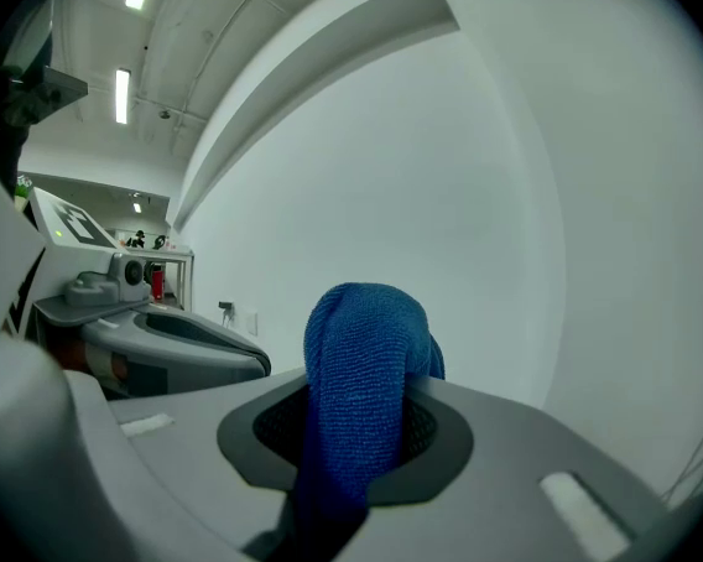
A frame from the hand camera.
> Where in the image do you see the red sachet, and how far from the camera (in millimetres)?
Not in the image.
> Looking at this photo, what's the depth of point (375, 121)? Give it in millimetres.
417
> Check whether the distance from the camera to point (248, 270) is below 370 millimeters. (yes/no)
No.
